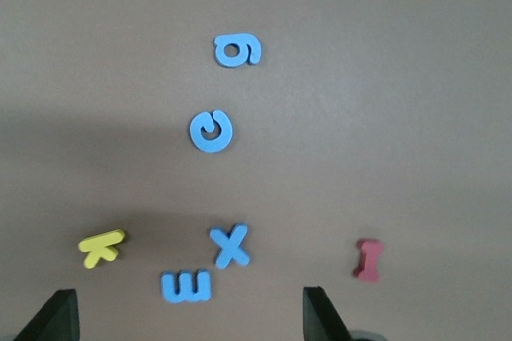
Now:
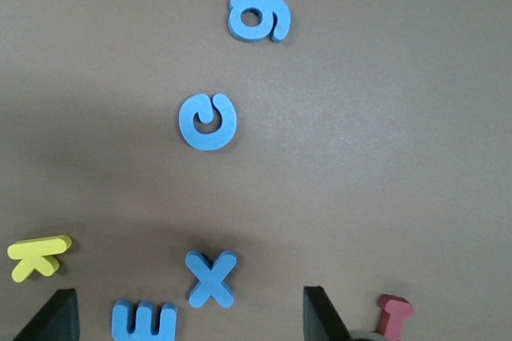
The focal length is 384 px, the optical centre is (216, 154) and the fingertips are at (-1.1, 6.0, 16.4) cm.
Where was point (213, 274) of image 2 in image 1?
[232, 242]
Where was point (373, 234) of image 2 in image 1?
[345, 196]
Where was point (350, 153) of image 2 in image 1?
[320, 139]
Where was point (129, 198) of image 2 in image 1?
[161, 194]
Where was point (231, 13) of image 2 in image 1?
[217, 49]
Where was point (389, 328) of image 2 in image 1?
[367, 262]
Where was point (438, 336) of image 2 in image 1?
[405, 264]
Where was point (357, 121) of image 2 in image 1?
[321, 114]
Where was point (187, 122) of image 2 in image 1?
[196, 133]
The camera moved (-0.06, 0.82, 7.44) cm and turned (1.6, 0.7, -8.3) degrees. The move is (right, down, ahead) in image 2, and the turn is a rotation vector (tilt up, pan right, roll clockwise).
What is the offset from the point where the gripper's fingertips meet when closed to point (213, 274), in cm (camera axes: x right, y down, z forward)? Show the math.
Match in image 1: (232, 242)
Lens distortion: small
Corrected for the turn = (232, 242) rotated by (-1.6, -0.7, 8.3) degrees = (214, 254)
Parallax in y = 254 − 274 = -20 px
Pixels from centre = 254 − 154 = 100 px
Depth = (focal length × move down − pixels from centre × move ahead) / parallax = (384 × 0.82 − 100 × 7.44) / (-20) = (314.88 − 744) / (-20) = -429.12 / (-20) = 21.5 cm
Right of the camera = (x − centre x) × depth / focal length = (213 − 216) × 21.5 / 384 = -0.2 cm
Down from the camera = (y − centre y) × depth / focal length = (274 − 154) × 21.5 / 384 = 6.7 cm
From the fingertips = (right, down, depth) − fingertips = (-0.2, 6.7, 21.5) − (-1.1, 6.0, 16.4) = (0.9, 0.7, 5.1) cm
Between the fingers? no
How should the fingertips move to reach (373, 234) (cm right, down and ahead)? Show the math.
Match in image 1: (345, 196)
Lens distortion: small
Corrected for the turn = (345, 196) rotated by (-1.6, -0.7, 8.3) degrees = (332, 225)
Parallax in x = 332 − 373 = -41 px
Pixels from centre = 332 − 216 = 116 px
Depth = (focal length × move right − pixels from centre × move ahead) / parallax = (384 × (-0.06) − 116 × 7.44) / (-41) = (-23.04 − 863.04) / (-41) = -886.08 / (-41) = 21.6 cm
Right of the camera = (x − centre x) × depth / focal length = (373 − 216) × 21.6 / 384 = 8.8 cm
Down from the camera = (y − centre y) × depth / focal length = (234 − 154) × 21.6 / 384 = 4.5 cm
From the fingertips = (right, down, depth) − fingertips = (8.8, 4.5, 21.6) − (-1.1, 6.0, 16.4) = (9.9, -1.5, 5.2) cm
Between the fingers? no
